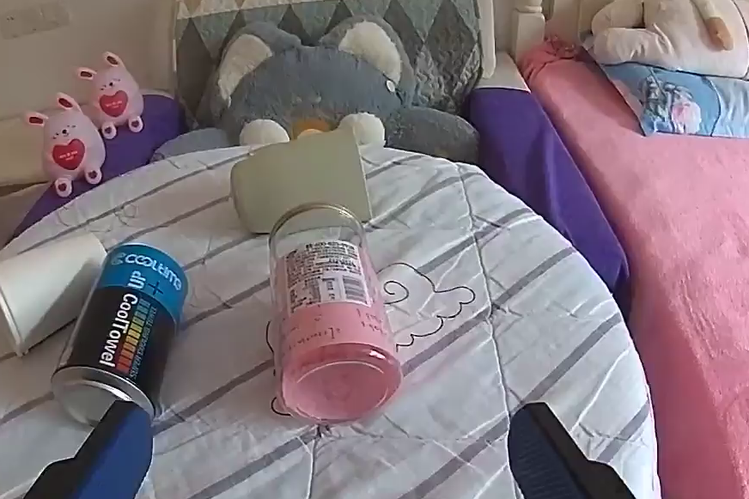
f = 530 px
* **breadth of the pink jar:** 6.1 centimetres
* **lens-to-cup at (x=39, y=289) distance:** 33.4 centimetres
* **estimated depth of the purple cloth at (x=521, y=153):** 80.4 centimetres
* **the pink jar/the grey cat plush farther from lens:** The grey cat plush
